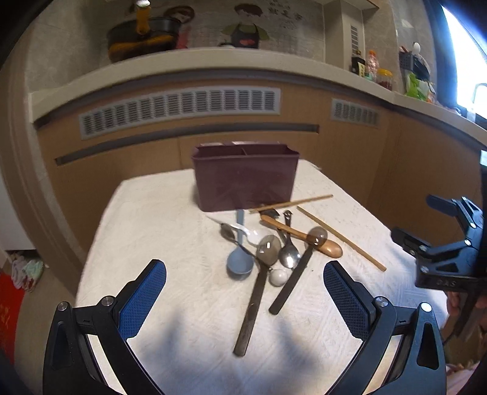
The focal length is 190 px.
Question: Would a small pan to the right move the wooden spoon seen at (330, 249) closer to the edge of the picture?
Answer: no

Question: If you stood in front of the camera, facing it, which way, right or left, would you turn your head to look straight at the wooden spoon seen at (330, 249)?
Answer: left

